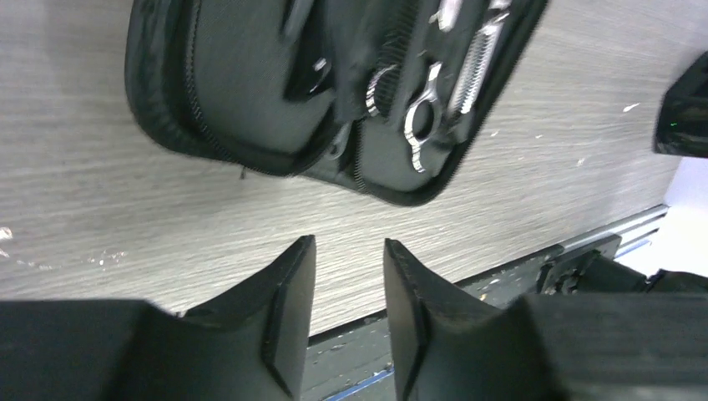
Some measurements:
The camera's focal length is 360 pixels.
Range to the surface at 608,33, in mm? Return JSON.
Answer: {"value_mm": 295}
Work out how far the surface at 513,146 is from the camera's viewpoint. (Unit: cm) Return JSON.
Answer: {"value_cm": 27.9}
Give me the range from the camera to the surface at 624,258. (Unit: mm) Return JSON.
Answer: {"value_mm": 580}
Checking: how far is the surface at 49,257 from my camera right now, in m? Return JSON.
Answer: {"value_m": 0.133}
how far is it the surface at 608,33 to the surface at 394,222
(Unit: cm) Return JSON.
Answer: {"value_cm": 24.7}
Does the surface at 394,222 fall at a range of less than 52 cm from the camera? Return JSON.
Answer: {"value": true}
